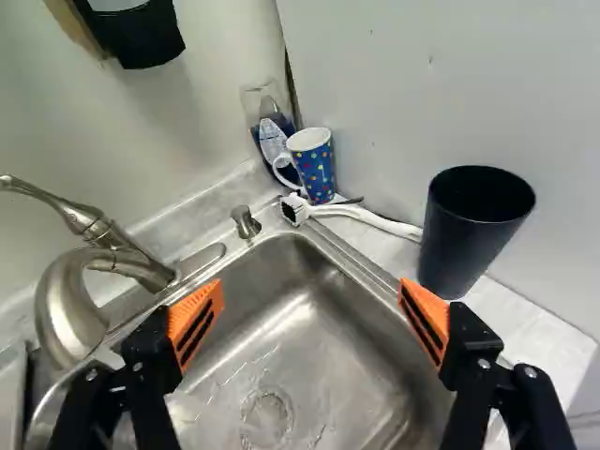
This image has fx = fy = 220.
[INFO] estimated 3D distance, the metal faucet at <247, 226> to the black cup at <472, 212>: 39.1 cm
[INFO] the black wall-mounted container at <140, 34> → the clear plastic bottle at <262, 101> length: 20.4 cm
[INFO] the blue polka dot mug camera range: 40.2 cm
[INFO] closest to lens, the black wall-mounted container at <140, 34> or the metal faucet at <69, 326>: the metal faucet
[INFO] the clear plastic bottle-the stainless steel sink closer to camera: the clear plastic bottle
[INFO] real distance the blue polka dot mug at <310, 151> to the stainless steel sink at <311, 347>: 41.5 cm
